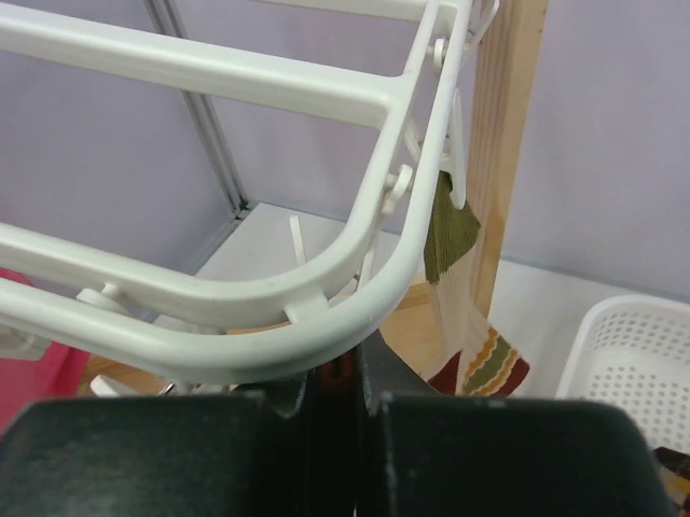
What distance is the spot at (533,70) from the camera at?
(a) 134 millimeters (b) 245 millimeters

b

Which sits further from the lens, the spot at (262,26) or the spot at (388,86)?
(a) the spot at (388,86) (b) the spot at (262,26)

b

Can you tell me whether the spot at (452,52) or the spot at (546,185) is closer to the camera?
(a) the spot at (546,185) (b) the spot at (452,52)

b

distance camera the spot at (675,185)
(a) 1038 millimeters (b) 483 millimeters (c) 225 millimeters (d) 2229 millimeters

b

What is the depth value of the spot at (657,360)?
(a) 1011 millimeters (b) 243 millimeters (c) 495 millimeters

c

